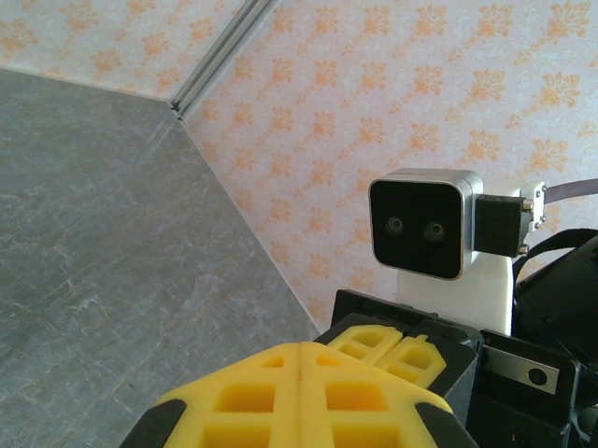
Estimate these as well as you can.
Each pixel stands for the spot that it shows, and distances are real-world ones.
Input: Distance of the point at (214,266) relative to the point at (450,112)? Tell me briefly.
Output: About 0.462 metres apart.
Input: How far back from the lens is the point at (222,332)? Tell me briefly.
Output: It's about 0.516 metres away.
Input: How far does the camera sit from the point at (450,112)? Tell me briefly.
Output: Close to 0.606 metres.
